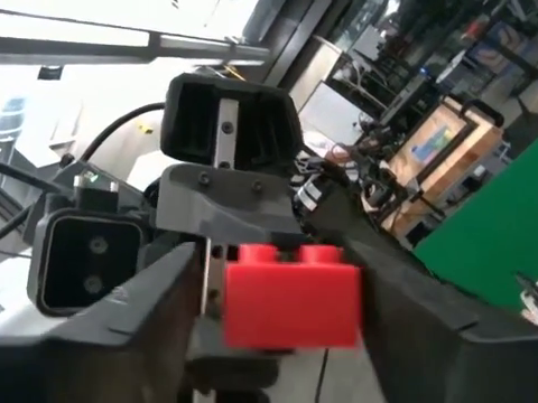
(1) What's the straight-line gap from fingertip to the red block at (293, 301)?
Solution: 2.1 cm
